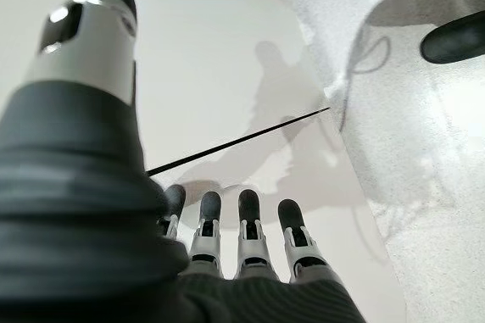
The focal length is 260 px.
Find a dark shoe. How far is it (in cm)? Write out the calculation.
Pixel: (466, 35)
Edge pixels: (460, 17), (472, 57)
Span in pixels = sqrt((472 - 460)^2 + (57 - 17)^2) = 42 px
Real span ≈ 7.1 cm
Depth = focal length * real span / span in pixels = 260 * 7.1 / 42 = 44.0 cm
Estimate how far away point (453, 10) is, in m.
0.479
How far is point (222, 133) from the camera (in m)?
0.211
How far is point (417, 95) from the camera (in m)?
0.523
